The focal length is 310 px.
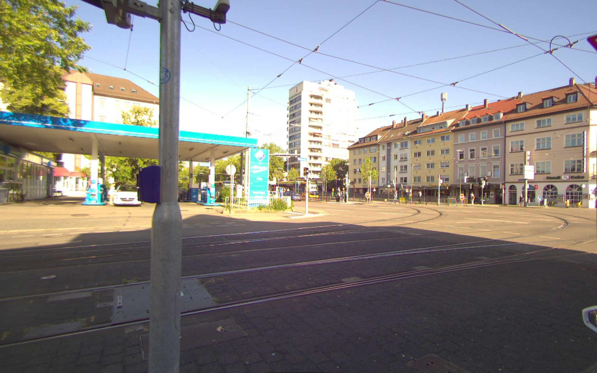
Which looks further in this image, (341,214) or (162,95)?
(341,214)

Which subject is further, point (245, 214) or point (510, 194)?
point (510, 194)

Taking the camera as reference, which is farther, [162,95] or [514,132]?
[514,132]

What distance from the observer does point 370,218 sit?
1474 cm

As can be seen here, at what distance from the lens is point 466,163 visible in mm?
60722

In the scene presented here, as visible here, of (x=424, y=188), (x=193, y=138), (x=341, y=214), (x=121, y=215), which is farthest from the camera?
(x=424, y=188)

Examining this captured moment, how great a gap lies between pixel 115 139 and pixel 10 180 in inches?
263

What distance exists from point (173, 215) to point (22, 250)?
892cm

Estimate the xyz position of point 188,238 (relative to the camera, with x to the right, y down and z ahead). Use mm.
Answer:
(-2962, 1270, 8101)

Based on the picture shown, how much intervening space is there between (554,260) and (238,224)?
9462 mm

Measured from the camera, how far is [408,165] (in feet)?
240

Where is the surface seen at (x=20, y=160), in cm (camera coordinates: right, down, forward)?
(-2365, -230, 2587)

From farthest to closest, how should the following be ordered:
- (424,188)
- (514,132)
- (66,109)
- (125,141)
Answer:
(424,188) > (514,132) > (66,109) > (125,141)

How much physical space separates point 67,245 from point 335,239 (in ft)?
21.2

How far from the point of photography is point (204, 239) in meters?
8.11

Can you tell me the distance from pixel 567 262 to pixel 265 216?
12.2 metres

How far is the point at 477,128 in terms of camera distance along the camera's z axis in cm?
5892

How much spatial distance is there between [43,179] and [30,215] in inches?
984

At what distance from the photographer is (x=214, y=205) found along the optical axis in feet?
75.1

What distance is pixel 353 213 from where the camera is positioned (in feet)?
62.2

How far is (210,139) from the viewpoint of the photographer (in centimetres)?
2241

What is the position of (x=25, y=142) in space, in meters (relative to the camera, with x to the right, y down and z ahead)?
(-22.69, -3.69, 25.23)

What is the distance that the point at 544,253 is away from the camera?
6915 mm
